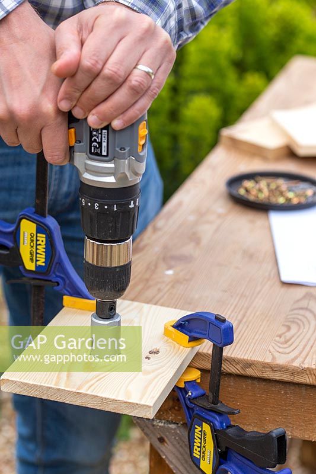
Find the distance between the pine wood board near (257, 138) and the camera. A rough figure will do.
=> 1.8 m.
